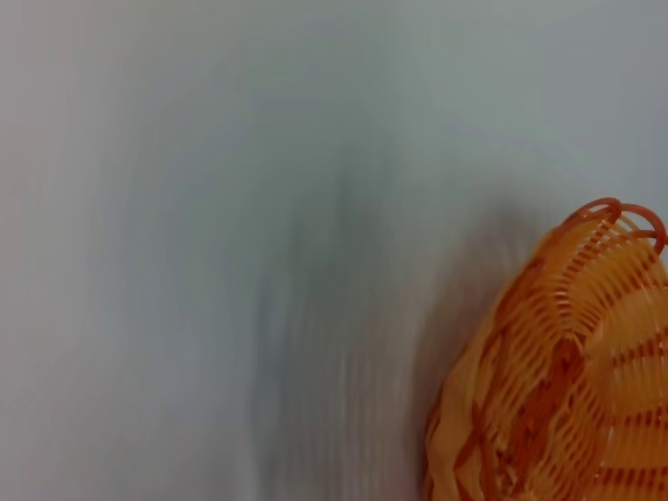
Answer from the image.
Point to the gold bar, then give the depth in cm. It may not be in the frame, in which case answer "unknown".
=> unknown
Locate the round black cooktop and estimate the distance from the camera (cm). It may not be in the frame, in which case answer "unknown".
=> unknown
